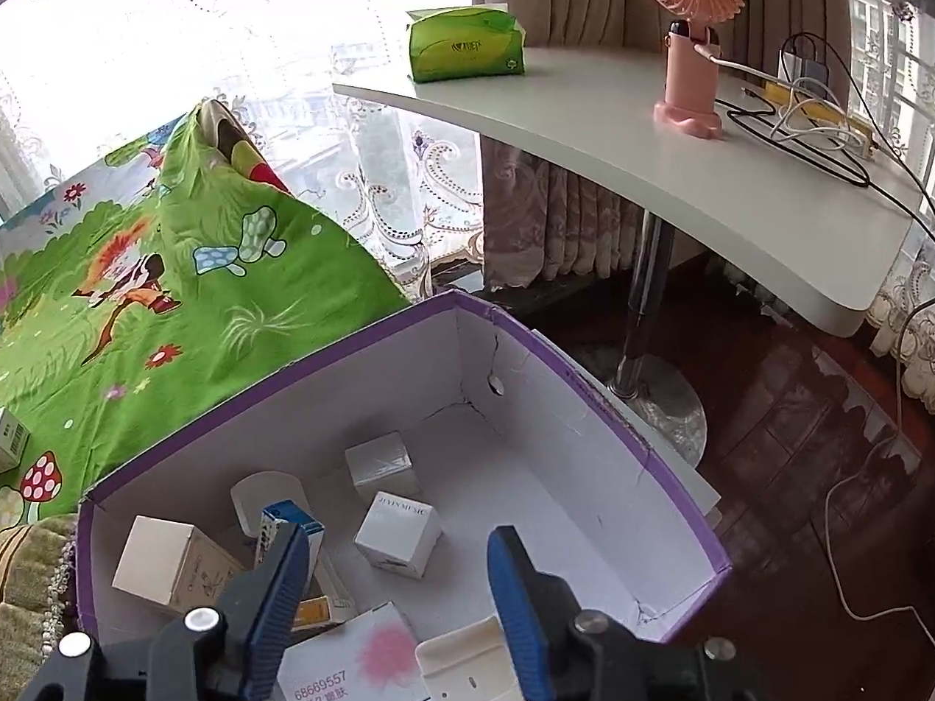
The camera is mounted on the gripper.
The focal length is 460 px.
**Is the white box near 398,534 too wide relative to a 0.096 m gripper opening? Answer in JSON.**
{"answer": false}

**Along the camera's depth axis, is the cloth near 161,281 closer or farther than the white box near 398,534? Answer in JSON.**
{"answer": "farther"}

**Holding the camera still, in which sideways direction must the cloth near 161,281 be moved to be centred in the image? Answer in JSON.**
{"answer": "right"}

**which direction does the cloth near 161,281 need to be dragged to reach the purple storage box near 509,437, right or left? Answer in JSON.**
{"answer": "right"}

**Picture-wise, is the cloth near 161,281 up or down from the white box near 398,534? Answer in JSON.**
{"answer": "up"}

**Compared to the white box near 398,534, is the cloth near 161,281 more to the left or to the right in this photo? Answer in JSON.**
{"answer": "left"}

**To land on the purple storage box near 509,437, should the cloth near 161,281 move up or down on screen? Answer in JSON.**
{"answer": "down"}

